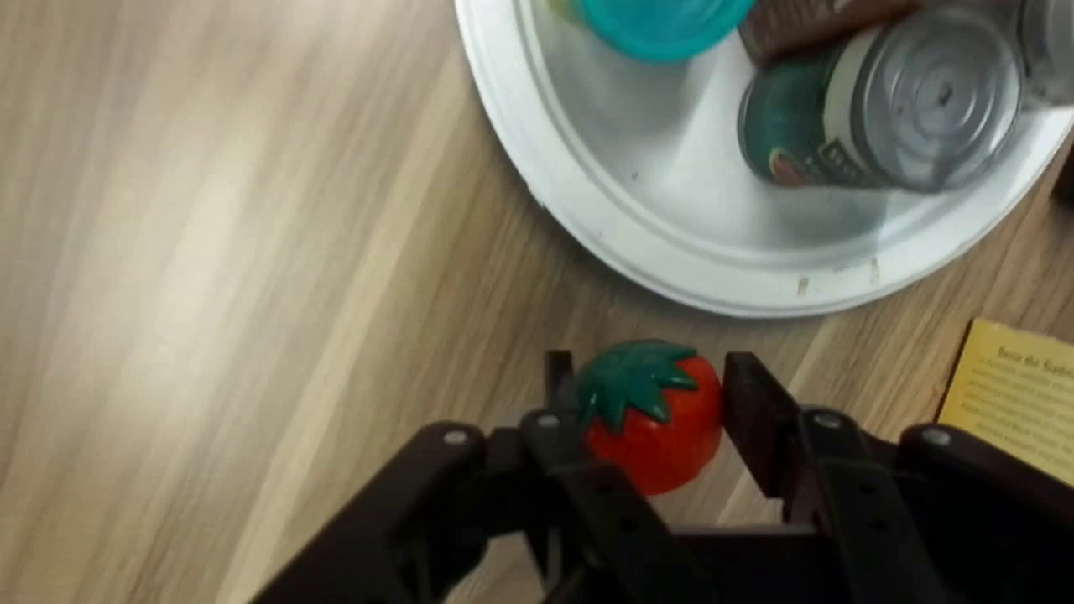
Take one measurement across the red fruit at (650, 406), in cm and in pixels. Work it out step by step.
Real size ≈ 4.3 cm
Edges: (623, 343), (685, 484)
Apparent size = √((685 − 623)² + (484 − 343)²) = 154 px
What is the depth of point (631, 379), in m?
0.165
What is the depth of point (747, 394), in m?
0.151
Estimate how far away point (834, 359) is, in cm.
23.7
